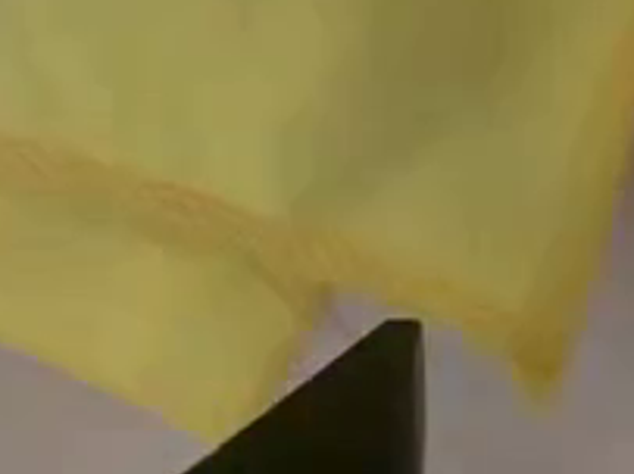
camera range to the spot at (x=126, y=247): 14.1cm
camera range to the spot at (x=529, y=397): 13.7cm
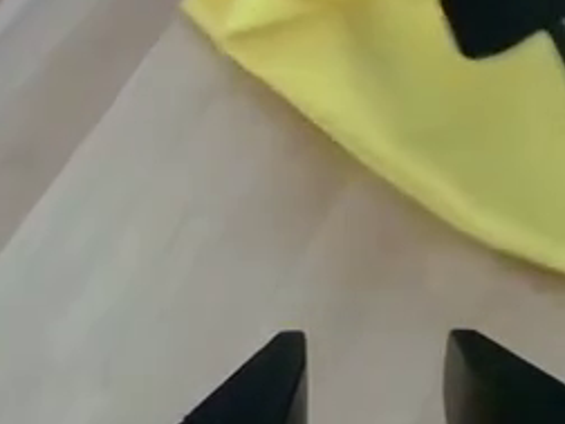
camera range to the spot at (x=362, y=185): 41.5cm
camera range to the spot at (x=93, y=295): 38.8cm
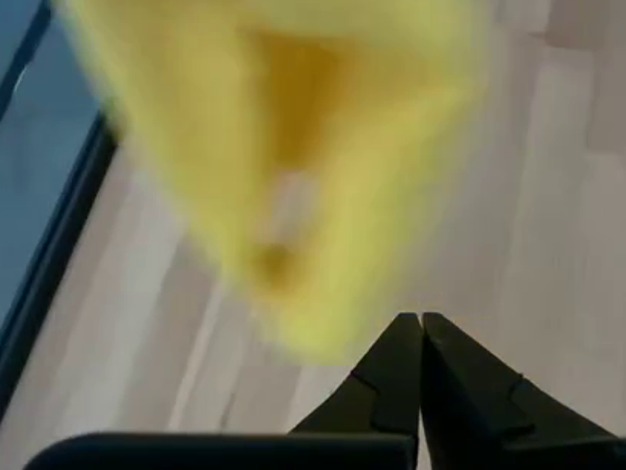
camera range to the spot at (x=63, y=288): 47.3cm
camera range to the spot at (x=550, y=231): 37.4cm
